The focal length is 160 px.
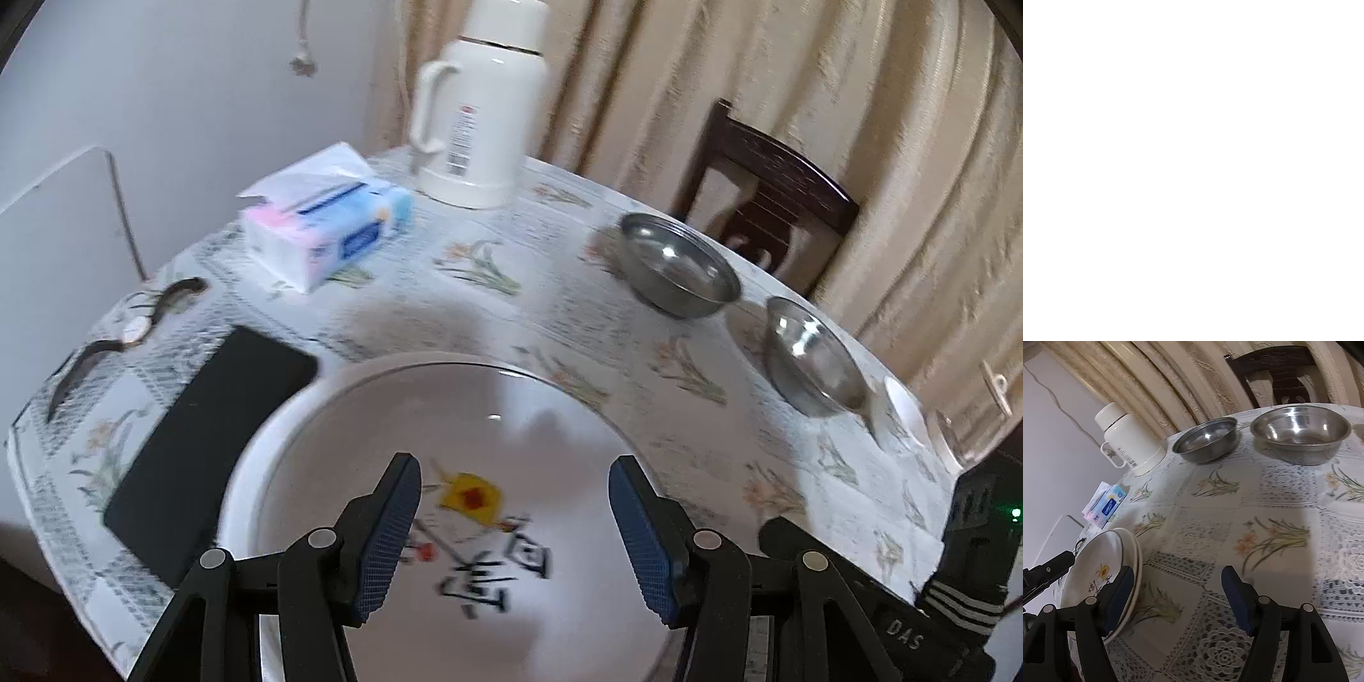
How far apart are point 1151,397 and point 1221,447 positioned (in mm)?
711

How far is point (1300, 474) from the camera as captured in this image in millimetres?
178

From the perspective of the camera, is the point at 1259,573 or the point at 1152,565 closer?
the point at 1259,573

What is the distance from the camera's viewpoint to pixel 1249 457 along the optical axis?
258 mm

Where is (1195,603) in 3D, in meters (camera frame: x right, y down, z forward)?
(0.003, 0.091, 0.141)

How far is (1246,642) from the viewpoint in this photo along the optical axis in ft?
0.31

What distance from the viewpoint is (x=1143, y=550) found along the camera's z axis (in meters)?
0.23

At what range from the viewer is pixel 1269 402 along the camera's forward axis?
0.55 metres

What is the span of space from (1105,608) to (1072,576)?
24.3cm

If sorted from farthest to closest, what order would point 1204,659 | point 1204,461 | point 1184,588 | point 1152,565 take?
1. point 1204,461
2. point 1152,565
3. point 1184,588
4. point 1204,659

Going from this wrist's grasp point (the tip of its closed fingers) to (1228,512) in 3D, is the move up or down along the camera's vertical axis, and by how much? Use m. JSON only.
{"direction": "up", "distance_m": 0.046}

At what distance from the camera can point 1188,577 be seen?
16.7 centimetres

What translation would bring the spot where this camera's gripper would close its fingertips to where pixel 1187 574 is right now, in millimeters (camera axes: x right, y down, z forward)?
(4, 22, 44)

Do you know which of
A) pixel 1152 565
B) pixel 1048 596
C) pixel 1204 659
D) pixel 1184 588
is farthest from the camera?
pixel 1048 596

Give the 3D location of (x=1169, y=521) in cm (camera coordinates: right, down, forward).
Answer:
(-3.7, 1.5, 24.8)

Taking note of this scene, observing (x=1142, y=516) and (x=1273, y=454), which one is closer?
(x=1273, y=454)

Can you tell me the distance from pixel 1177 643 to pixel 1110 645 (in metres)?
0.11

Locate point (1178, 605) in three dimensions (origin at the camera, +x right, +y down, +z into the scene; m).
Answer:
(-0.014, 0.097, 0.148)

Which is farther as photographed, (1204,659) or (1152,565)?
(1152,565)

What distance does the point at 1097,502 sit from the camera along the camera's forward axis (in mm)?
391

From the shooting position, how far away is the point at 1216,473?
0.27 metres

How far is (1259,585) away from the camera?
4.89 inches

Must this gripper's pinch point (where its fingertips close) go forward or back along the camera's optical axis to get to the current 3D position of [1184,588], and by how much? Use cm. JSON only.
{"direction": "forward", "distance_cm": 3.5}

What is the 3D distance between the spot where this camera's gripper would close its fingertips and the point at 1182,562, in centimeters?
6.0

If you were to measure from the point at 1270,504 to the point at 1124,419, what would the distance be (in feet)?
1.40

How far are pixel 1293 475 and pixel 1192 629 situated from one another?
0.714ft

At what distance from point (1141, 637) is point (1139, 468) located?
1.418 feet
